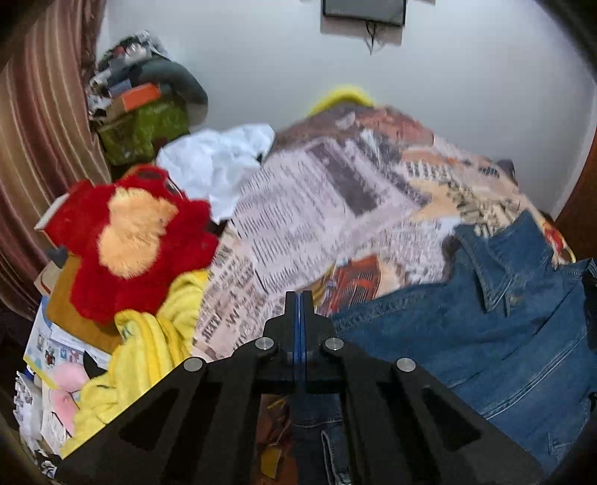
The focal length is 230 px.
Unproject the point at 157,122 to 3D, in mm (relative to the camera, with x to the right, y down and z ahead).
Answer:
(-777, -644, 953)

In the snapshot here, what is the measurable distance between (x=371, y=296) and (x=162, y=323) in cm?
24.3

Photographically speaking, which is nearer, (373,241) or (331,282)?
(331,282)

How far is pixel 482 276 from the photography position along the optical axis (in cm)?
19.2

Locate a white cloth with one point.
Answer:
[219, 163]

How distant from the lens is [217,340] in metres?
0.205

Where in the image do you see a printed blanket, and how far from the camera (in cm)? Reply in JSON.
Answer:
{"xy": [335, 208], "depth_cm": 34.5}

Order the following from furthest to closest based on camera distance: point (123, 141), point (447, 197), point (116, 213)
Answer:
point (123, 141), point (447, 197), point (116, 213)

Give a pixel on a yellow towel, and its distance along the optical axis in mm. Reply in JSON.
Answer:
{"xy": [148, 351], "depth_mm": 180}

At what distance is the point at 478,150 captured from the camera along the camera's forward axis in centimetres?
106.6

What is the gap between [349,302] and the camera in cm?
22.7

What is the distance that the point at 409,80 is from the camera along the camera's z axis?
0.904m

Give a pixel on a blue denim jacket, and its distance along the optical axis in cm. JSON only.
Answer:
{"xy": [485, 328], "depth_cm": 17.1}

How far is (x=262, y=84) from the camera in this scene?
1.074 m

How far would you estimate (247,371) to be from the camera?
0.209 ft

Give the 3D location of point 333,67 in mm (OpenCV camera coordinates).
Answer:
(178, -912, 949)

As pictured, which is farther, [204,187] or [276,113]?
[276,113]

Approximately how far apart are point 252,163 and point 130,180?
0.732ft

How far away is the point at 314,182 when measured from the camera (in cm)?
36.8

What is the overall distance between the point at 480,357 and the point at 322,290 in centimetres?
19.5

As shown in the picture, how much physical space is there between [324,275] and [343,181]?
18.0 centimetres

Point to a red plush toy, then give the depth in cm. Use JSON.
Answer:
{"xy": [126, 238], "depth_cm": 25.9}
